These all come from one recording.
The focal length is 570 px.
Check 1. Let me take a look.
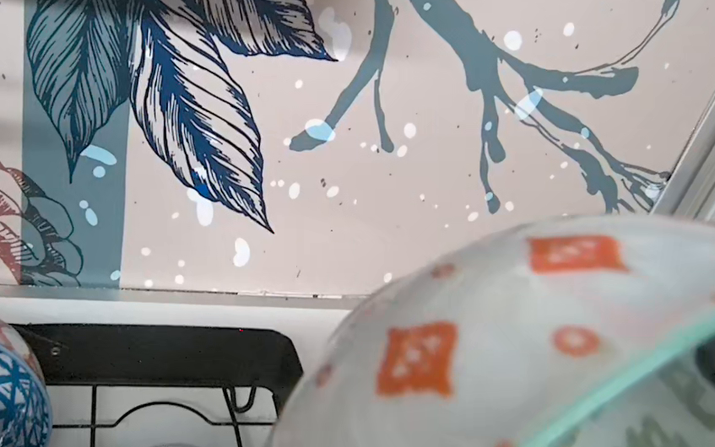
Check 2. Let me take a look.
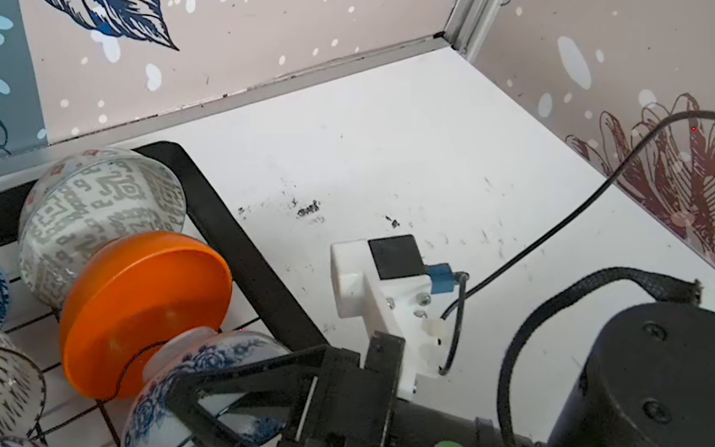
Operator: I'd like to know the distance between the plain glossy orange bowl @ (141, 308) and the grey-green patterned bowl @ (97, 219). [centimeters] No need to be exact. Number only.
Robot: 10
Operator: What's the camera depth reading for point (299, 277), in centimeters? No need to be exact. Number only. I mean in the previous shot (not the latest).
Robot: 58
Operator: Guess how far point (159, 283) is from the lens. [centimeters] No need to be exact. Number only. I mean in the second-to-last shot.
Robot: 53
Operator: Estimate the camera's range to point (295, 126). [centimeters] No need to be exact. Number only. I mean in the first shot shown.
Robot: 51
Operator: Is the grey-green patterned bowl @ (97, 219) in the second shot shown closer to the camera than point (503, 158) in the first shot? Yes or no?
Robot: yes
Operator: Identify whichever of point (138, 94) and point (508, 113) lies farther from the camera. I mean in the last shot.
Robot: point (508, 113)
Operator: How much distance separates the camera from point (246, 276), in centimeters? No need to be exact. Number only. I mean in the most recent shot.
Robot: 40
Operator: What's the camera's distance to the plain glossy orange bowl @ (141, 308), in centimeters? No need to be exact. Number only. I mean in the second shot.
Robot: 34
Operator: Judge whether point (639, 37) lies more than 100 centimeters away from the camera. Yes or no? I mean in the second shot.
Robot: no
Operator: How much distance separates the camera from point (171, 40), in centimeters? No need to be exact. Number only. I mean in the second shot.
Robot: 53
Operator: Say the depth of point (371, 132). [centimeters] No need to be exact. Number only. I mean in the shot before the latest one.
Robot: 54
